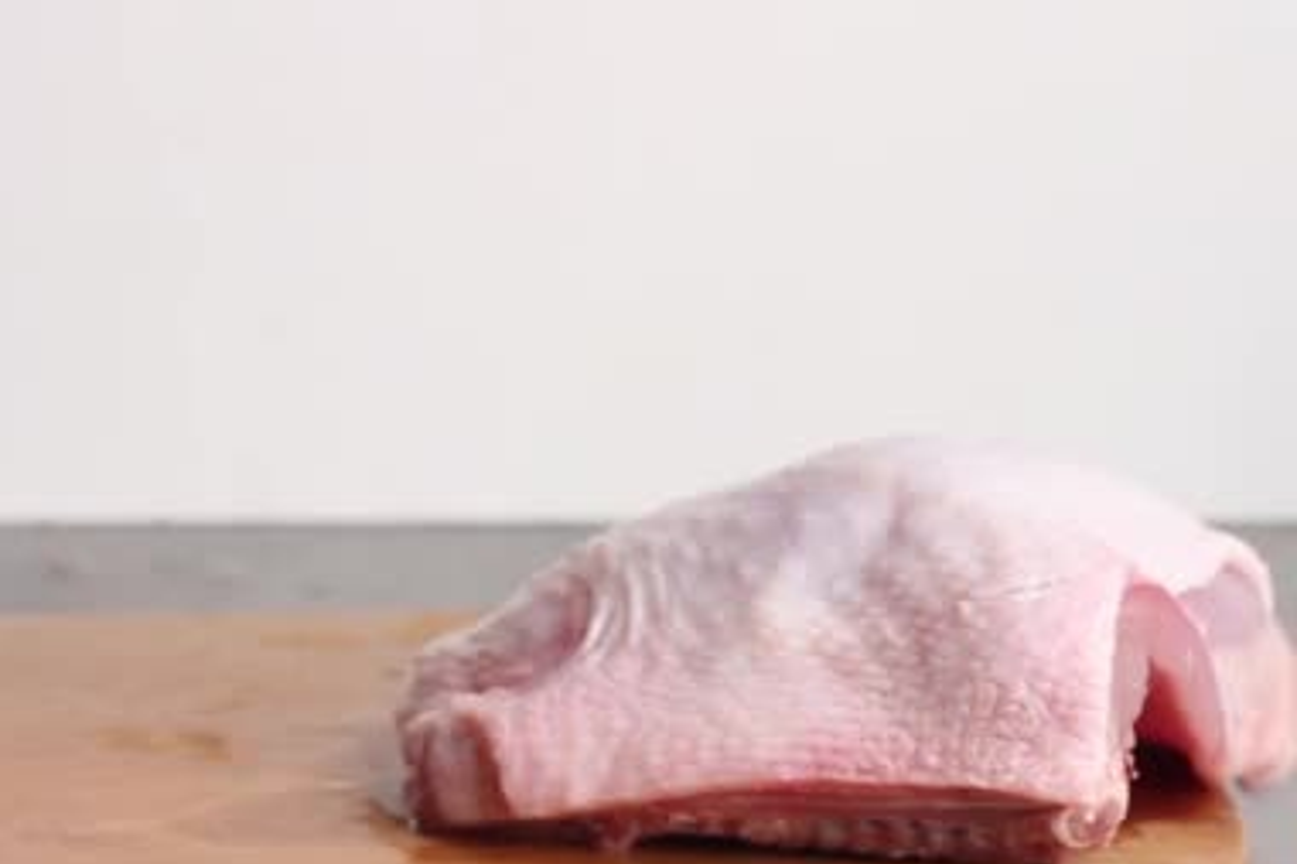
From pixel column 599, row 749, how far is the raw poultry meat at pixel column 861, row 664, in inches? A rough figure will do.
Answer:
I'd say 2 inches.
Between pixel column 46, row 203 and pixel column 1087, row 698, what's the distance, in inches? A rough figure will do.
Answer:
Best guess: 17 inches.
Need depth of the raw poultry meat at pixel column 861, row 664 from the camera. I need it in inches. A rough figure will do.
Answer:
Approximately 32 inches.
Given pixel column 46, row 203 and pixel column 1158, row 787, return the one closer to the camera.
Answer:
Pixel column 1158, row 787 is closer to the camera.
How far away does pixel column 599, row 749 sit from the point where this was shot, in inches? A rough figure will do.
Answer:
Close to 32 inches.
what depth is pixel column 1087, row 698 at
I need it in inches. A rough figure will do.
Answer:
Estimated at 32 inches.
